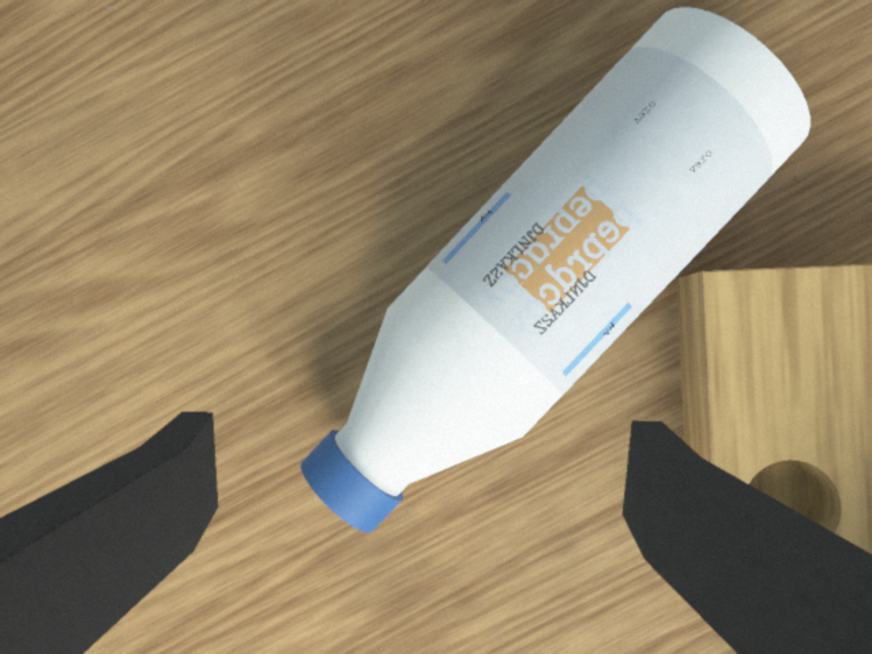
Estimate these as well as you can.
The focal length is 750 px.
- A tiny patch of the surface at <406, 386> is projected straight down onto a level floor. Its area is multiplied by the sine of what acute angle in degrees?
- 60°
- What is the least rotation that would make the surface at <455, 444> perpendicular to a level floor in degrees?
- 44°
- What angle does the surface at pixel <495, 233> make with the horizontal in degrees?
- 41°
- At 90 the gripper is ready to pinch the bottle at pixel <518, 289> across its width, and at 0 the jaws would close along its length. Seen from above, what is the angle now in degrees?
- 48°
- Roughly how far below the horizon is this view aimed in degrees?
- 87°
